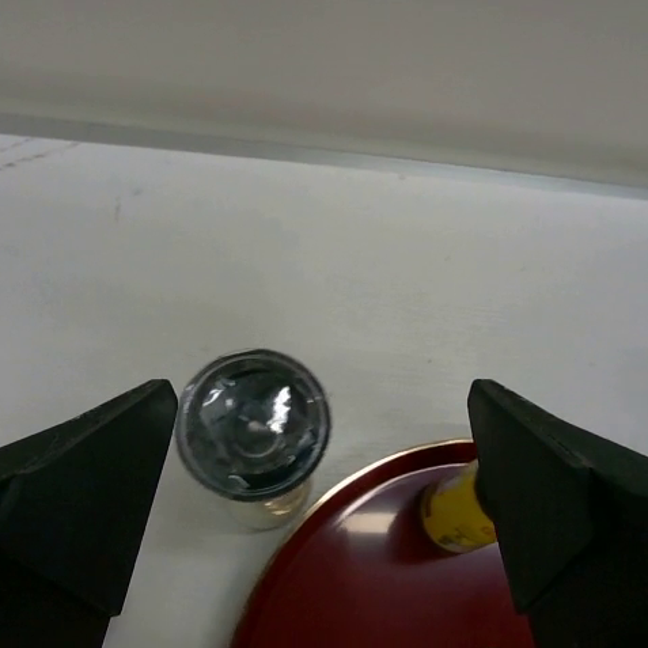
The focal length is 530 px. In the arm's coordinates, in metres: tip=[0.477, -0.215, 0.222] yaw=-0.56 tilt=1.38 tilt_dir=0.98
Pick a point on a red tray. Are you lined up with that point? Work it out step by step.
Red tray: at (356, 580)
Going straight down, the gripper lands at: (298, 458)
Offset right in the picture ≈ 0.045 m
Offset up in the picture ≈ -0.037 m
Picture right, in the arm's axes = (cos(yaw), sin(yaw)) = (cos(-0.56), sin(-0.56)) = (0.847, -0.531)
Picture up, in the arm's axes = (-sin(yaw), cos(yaw)) = (0.531, 0.847)
Move = offset right × picture right + offset up × picture up = 0.045 × (0.847, -0.531) + (-0.037) × (0.531, 0.847) = (0.018, -0.055) m
Target = tip + move = (0.477, -0.215) + (0.018, -0.055) = (0.495, -0.270) m
Distance to move = √(0.018² + (-0.055)²) = 0.058 m
Lined up (within 0.02 m)? 0.058 ≥ 0.02, so no
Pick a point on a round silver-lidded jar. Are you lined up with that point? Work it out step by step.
Round silver-lidded jar: at (254, 417)
Going straight down, the gripper lands at: (298, 458)
Offset right in the picture ≈ -0.019 m
Offset up in the picture ≈ 0.015 m
Picture right, in the arm's axes = (cos(yaw), sin(yaw)) = (cos(-0.56), sin(-0.56)) = (0.847, -0.531)
Picture up, in the arm's axes = (-sin(yaw), cos(yaw)) = (0.531, 0.847)
Move = offset right × picture right + offset up × picture up = -0.019 × (0.847, -0.531) + 0.015 × (0.531, 0.847) = (-0.008, 0.023) m
Target = tip + move = (0.477, -0.215) + (-0.008, 0.023) = (0.469, -0.192) m
Distance to move = √((-0.008)² + 0.023²) = 0.024 m
Lined up (within 0.02 m)? 0.024 ≥ 0.02, so no
